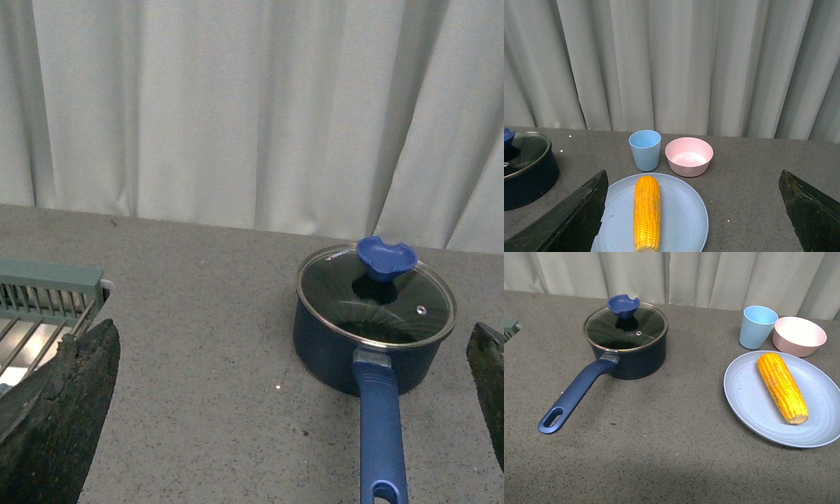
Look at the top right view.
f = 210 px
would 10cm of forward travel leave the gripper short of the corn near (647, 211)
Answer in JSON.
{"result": true}
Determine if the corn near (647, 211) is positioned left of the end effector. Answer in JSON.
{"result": true}
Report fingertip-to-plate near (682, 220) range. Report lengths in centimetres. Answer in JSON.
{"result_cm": 33.7}
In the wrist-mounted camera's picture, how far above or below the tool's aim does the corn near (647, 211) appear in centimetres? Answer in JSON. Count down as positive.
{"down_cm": 24.3}
